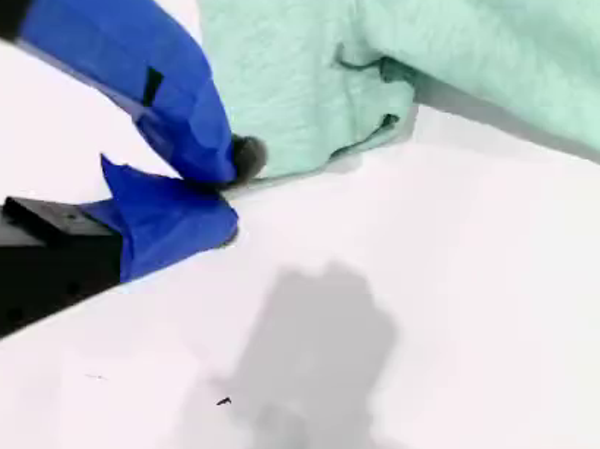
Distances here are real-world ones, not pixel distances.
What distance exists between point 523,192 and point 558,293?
0.078ft

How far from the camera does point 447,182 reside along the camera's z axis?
14.4 cm

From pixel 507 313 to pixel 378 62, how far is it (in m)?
0.073

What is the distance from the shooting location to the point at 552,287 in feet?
0.416

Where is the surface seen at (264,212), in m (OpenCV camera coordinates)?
(-0.011, -0.003, 0.170)

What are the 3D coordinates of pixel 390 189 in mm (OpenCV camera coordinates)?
(23, -9, 151)

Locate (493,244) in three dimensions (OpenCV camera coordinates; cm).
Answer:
(4.4, 0.5, 13.5)

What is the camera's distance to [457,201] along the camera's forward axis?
142 millimetres

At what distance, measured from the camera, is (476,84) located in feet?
0.457

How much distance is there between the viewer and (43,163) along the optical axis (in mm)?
222

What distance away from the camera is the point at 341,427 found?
144 millimetres

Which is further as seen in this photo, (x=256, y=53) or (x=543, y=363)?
(x=256, y=53)

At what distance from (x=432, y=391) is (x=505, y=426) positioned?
17mm

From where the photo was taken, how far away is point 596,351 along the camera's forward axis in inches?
4.74

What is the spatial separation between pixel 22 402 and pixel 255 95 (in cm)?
14.6

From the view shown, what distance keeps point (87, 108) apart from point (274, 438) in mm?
140

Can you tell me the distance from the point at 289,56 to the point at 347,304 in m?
0.074

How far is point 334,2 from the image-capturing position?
0.162 metres

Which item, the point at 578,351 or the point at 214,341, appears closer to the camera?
the point at 578,351

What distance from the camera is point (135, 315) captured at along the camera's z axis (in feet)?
0.621
